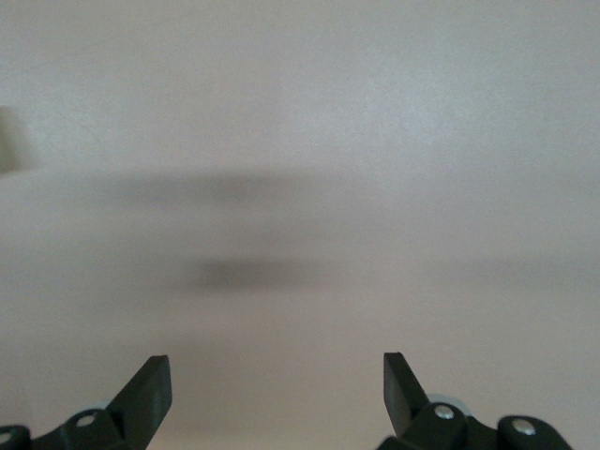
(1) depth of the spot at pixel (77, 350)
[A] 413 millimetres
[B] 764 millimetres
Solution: [A]
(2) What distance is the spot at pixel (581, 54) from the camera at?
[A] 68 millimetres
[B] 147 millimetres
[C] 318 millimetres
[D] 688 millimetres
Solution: [C]
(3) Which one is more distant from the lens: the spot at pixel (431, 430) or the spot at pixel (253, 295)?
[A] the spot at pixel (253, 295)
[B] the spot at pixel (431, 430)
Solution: [A]
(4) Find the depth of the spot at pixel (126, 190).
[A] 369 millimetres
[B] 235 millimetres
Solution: [A]
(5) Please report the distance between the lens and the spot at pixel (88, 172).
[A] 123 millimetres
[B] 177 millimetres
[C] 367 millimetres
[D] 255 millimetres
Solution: [C]
